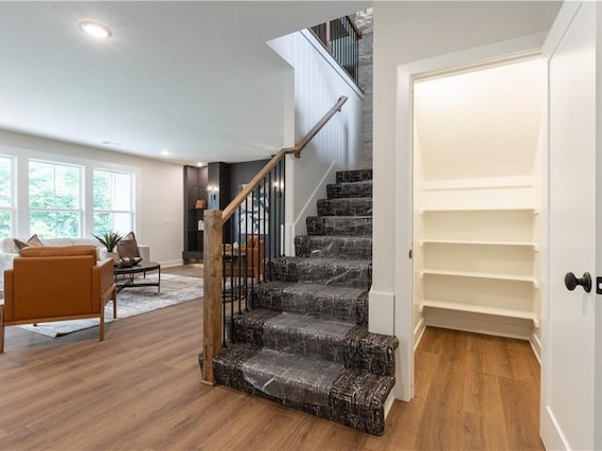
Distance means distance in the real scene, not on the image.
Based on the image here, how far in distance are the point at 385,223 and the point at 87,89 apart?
3.53 m

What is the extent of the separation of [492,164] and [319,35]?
96.8 inches

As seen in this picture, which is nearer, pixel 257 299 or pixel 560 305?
pixel 560 305

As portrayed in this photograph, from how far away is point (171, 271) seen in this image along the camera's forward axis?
23.3ft

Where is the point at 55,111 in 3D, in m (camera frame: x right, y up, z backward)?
(-3.19, 1.49, -4.24)

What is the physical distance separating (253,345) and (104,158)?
6.06 meters

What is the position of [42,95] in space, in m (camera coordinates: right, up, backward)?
(-2.91, 1.47, -3.69)

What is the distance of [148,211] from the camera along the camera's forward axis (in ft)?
24.6

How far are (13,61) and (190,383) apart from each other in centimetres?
317

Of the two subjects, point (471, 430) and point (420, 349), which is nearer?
point (471, 430)

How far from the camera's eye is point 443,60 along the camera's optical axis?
181cm

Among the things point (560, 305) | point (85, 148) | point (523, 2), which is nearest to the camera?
point (560, 305)

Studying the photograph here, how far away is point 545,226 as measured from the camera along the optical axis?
1.53 meters

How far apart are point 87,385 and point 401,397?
6.78ft

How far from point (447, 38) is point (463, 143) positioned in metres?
1.29

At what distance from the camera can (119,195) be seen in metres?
7.07

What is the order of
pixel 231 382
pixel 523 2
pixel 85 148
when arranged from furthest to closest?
pixel 85 148
pixel 231 382
pixel 523 2

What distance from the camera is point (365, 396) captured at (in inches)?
65.2

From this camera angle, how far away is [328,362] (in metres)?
2.02

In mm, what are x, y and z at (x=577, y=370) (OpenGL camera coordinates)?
(1025, -537, -1137)

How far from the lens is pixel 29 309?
109 inches

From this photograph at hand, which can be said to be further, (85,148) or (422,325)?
(85,148)

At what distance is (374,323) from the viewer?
2.03m
